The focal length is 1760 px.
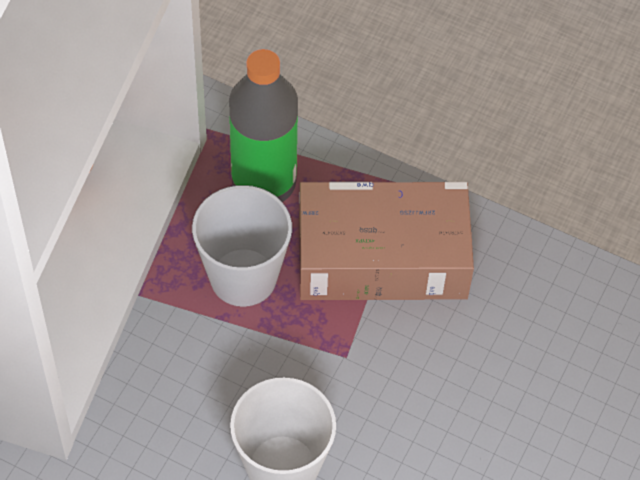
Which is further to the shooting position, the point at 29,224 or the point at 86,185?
the point at 86,185

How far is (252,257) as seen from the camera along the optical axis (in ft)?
5.567

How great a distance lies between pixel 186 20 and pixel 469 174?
1.191 metres

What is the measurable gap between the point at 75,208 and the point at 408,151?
1.101m

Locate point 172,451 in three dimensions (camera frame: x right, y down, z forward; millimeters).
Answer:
(-133, 191, 1596)

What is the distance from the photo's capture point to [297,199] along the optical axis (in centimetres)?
173.7

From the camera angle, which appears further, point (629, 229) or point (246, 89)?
point (629, 229)

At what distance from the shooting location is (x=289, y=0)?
288.1cm

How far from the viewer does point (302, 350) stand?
1.651 m

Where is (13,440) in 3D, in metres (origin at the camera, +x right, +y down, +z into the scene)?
(-0.276, 0.181, 1.588)

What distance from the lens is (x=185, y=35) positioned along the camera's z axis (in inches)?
63.03

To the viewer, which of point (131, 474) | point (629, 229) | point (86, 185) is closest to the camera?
point (131, 474)

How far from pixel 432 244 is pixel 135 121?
1.085 feet

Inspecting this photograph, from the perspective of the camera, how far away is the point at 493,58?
2.831 meters

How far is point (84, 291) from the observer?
165.8 cm

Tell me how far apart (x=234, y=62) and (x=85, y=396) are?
1287 mm

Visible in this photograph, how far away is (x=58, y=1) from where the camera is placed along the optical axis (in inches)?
57.65
